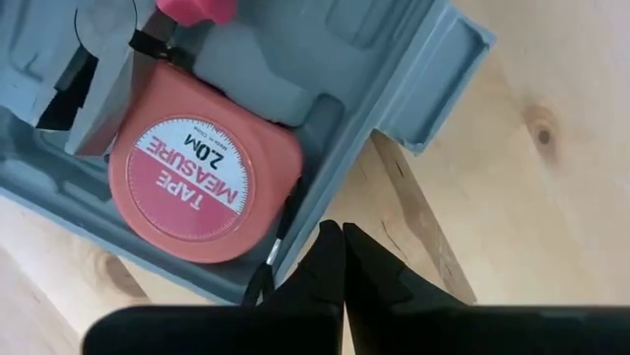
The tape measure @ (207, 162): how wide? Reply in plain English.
The width of the tape measure @ (207, 162) is 6.1 cm.

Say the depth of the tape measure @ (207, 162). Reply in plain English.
The distance between the lens and the tape measure @ (207, 162) is 11.0 cm.

